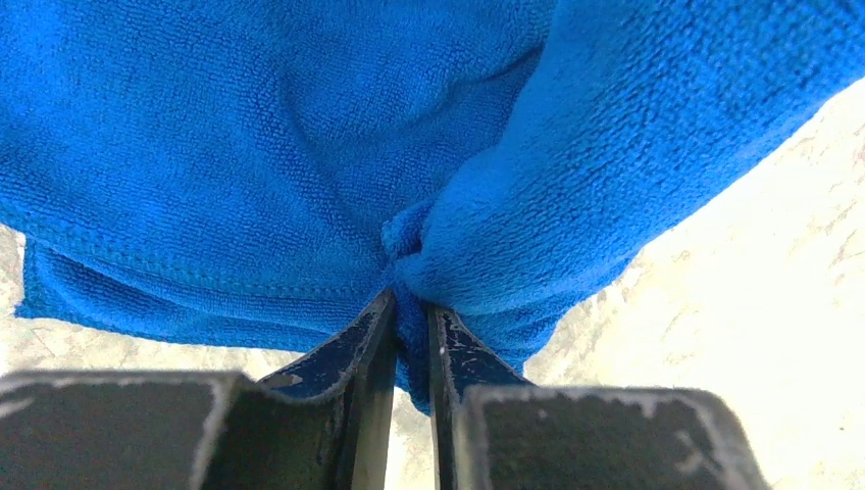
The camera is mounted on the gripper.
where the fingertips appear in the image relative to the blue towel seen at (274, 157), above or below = below
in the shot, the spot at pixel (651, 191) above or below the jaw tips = above
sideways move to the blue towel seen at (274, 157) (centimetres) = 3.8 to the left
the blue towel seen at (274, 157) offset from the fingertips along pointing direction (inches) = 0.6
